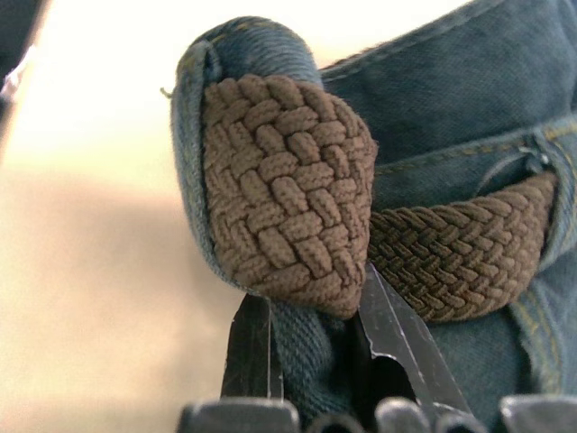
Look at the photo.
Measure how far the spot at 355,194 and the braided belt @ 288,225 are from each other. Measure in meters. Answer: Approximately 0.014m.
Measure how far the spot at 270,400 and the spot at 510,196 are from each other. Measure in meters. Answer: Approximately 0.080m.
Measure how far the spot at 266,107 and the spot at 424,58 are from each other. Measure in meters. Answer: Approximately 0.065m.
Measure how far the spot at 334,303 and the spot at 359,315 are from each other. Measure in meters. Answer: Approximately 0.008m.
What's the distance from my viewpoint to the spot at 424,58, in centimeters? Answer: I'd say 10.1cm.
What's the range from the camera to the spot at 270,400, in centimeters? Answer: 5.3cm, roughly.
